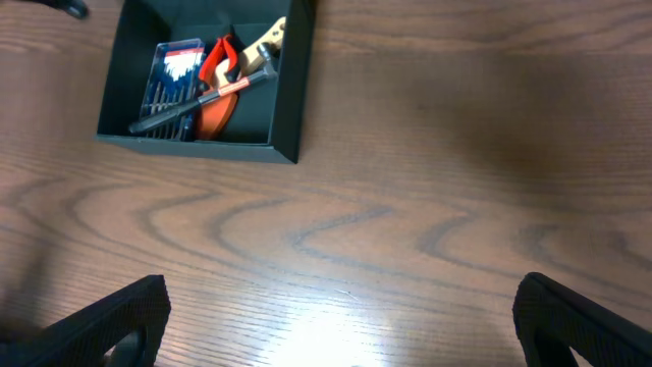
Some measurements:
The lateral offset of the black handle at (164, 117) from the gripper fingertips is 17 centimetres left.
